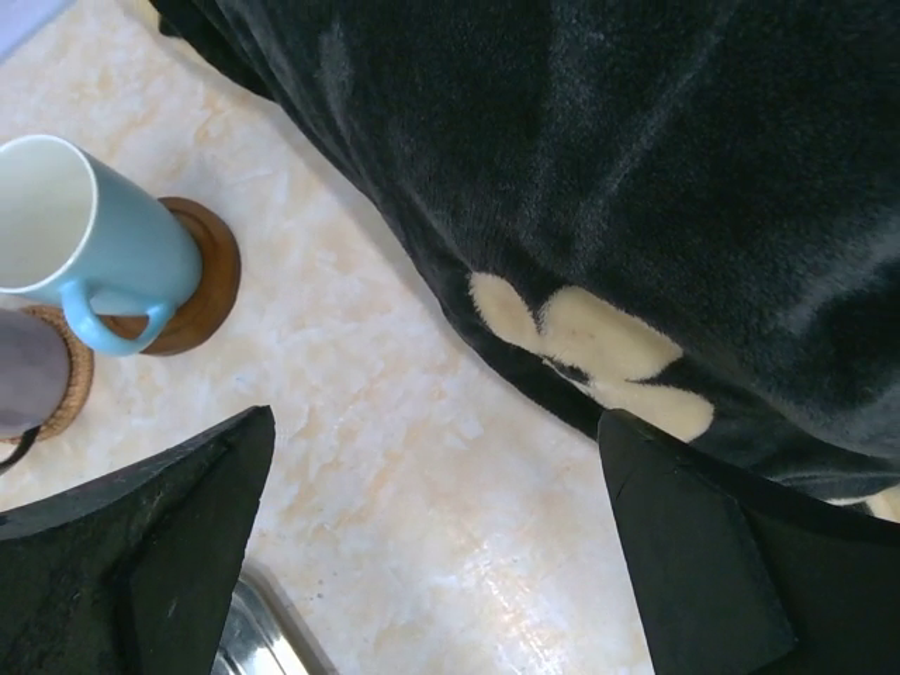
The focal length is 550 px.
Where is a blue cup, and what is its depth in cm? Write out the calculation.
Pixel: (92, 246)
Endpoints: (44, 302), (123, 178)
Apparent size = sqrt((123 - 44)^2 + (302 - 178)^2) = 147 px
Real size: about 7.4 cm
Distance from the camera = focal length * real size / apparent size = 550 * 7.4 / 147 = 27.7 cm
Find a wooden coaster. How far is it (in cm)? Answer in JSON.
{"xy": [204, 312], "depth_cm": 35.5}
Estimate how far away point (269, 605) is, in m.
0.32
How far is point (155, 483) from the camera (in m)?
0.09
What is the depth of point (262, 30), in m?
0.23
